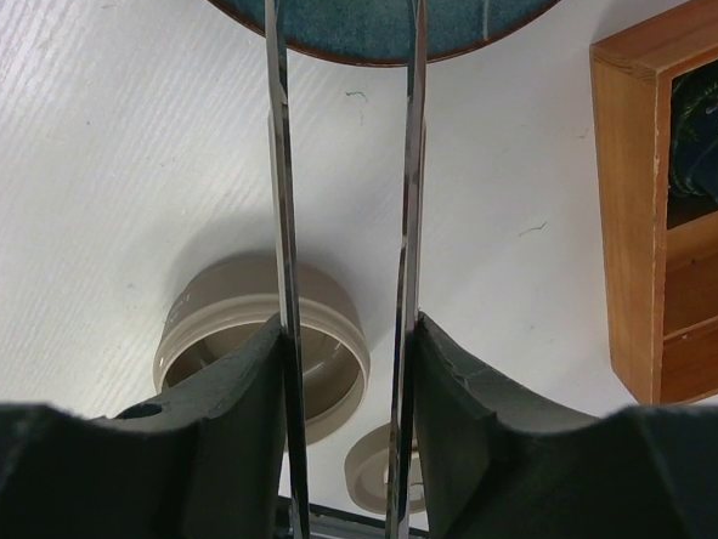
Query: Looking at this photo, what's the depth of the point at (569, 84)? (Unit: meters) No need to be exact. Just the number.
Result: 0.23
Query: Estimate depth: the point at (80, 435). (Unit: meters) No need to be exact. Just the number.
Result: 0.04
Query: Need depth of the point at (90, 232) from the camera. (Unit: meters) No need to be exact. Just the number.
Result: 0.24
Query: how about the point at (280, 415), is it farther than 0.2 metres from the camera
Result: No
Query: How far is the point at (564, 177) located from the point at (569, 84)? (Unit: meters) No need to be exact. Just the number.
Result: 0.05
